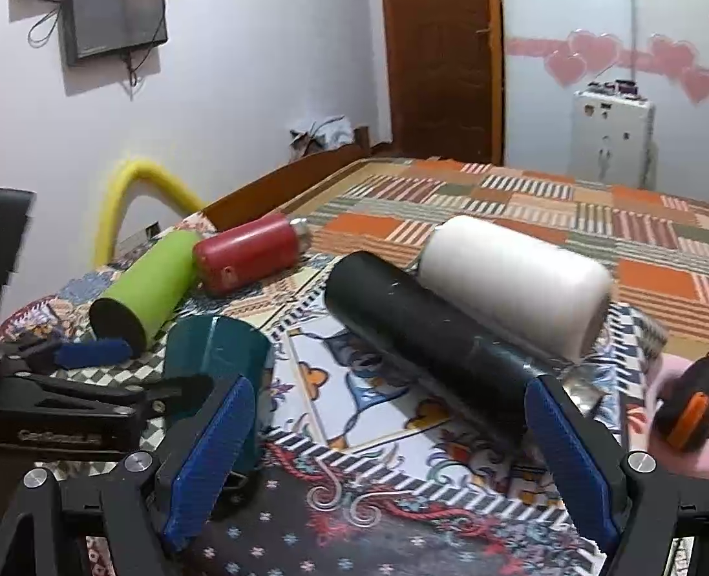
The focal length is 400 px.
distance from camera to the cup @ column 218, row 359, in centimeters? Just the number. 21.3
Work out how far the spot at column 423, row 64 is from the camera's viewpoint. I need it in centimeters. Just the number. 254.9
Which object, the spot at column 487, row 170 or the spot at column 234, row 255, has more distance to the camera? spot at column 487, row 170
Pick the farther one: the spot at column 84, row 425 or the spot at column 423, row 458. spot at column 423, row 458
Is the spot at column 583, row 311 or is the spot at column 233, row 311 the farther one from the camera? spot at column 233, row 311
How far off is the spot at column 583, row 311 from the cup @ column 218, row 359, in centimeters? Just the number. 21.9
